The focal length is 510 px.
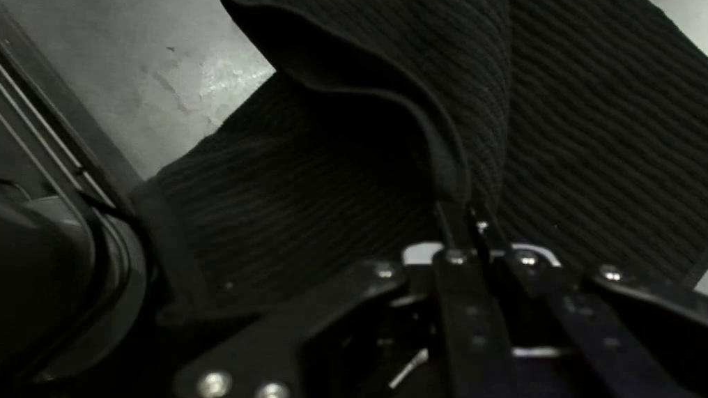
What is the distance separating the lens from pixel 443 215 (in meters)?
0.156

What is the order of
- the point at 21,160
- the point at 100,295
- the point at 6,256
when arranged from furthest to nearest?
the point at 21,160, the point at 100,295, the point at 6,256

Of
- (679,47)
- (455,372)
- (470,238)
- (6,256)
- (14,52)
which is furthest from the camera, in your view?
(14,52)

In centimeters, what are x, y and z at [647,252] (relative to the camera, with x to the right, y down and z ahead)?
(15.7, 2.9, 26.9)

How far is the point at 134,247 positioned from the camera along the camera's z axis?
24.5 centimetres

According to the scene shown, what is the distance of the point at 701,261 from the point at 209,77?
297mm

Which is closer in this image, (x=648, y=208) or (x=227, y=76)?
(x=648, y=208)

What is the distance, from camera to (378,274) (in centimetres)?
11.9

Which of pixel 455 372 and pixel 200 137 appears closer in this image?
pixel 455 372

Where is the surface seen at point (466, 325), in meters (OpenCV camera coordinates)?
(0.021, 0.023, 0.094)

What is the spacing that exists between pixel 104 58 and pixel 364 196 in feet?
0.607

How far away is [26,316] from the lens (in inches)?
7.58

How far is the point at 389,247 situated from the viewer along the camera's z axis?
26.5 cm

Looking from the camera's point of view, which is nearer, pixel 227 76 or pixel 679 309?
pixel 679 309

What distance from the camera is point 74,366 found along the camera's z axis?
0.234 metres

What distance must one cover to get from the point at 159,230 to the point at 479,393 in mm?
214

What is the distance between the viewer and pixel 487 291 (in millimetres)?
108

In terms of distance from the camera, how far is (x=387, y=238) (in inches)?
10.51

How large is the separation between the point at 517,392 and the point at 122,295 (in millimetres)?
207

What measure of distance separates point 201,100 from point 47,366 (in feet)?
0.522

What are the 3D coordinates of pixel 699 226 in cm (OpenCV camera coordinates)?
(18.6, 1.5, 26.9)

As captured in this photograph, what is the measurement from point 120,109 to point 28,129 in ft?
0.180

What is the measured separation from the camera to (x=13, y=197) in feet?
0.862
